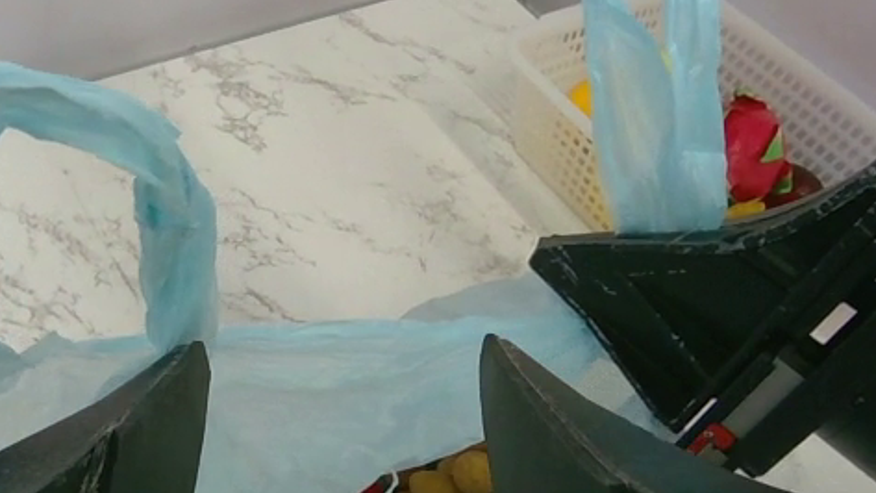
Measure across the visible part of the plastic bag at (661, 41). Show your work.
Physical span ≈ 3.6 cm
Edge pixels: (587, 49), (720, 36)
Apparent span = √((720 − 587)² + (49 − 36)²) = 134 px
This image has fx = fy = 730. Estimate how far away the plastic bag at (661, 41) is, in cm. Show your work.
Depth = focal length × physical span / apparent span = 730 × 3.6 / 134 = 19.6 cm
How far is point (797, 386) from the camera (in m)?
0.19
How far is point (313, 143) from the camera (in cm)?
62.9
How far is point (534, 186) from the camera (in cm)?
63.6
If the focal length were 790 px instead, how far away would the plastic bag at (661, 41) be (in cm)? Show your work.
Depth = focal length × physical span / apparent span = 790 × 3.6 / 134 = 21.2 cm
